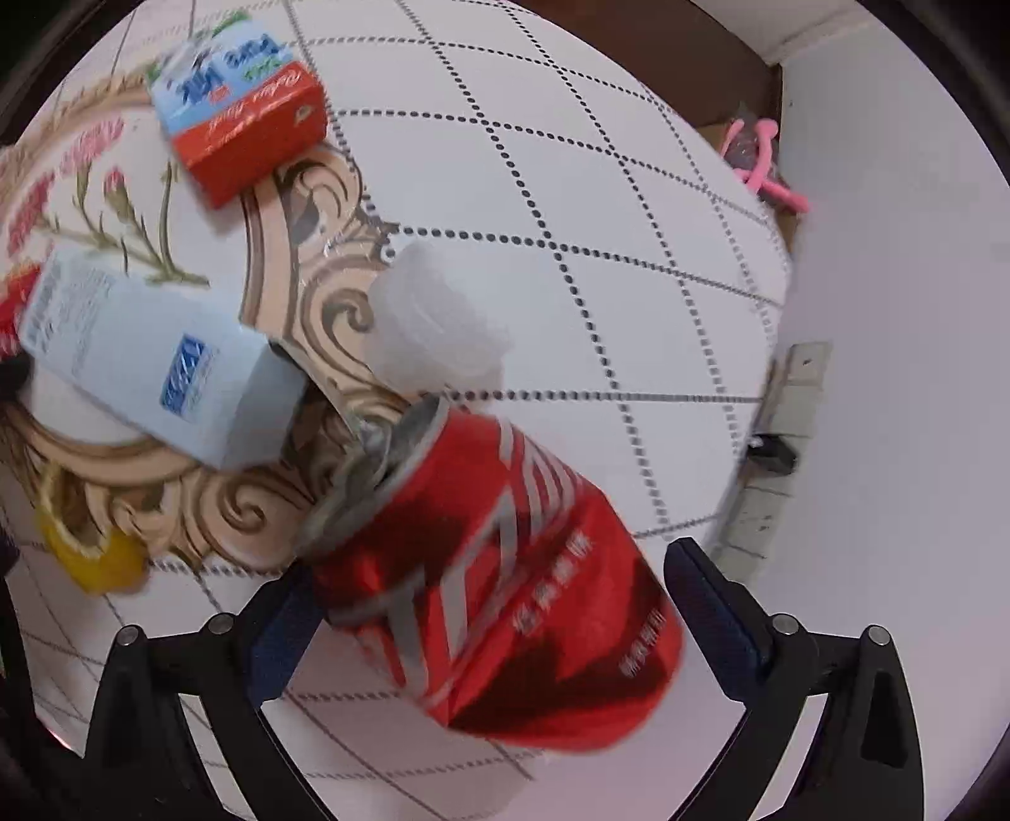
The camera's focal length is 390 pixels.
Does the small translucent plastic bottle at (x=429, y=321) measure less than 2.4 cm in width? (Y/N)
=> N
With the red soda can at (x=505, y=581) as the destination, does the small translucent plastic bottle at (x=429, y=321) travel closer to the camera or farther from the camera?
=> closer
For moving the small translucent plastic bottle at (x=429, y=321) to the red soda can at (x=505, y=581), state the direction in the image: up or down.
=> down
